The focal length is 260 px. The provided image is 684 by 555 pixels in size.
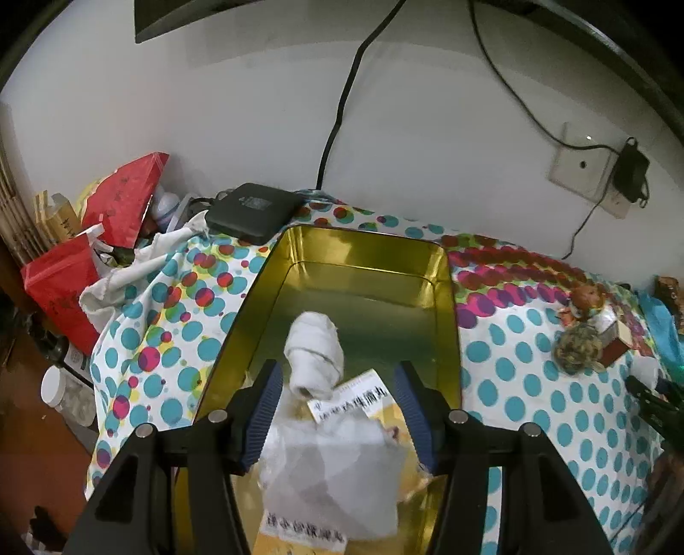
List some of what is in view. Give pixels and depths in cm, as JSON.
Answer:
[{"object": "rolled white sock", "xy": [315, 356], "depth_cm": 16.0}, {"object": "gold tin", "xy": [449, 315], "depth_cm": 18.8}]

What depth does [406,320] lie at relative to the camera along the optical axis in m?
0.236

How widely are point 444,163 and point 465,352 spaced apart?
22.4 centimetres

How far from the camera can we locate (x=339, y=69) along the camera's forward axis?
0.721 ft

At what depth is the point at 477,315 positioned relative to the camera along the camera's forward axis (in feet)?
0.792

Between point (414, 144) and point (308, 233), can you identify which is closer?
point (308, 233)

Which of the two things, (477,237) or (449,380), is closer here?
(449,380)

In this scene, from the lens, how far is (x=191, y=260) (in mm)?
282

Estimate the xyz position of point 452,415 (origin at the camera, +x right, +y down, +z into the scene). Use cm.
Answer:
(3.7, 3.9, 7.2)

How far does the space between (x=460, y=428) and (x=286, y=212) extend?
1.034 ft

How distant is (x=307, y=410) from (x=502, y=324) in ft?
0.693

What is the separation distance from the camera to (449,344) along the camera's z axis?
0.182m

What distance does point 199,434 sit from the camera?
62mm

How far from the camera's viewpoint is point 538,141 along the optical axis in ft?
0.671

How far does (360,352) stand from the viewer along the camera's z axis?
0.217 metres

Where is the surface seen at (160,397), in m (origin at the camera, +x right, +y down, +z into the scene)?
(-0.158, 0.092, 0.183)

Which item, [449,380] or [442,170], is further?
[442,170]

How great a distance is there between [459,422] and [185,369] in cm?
22.3
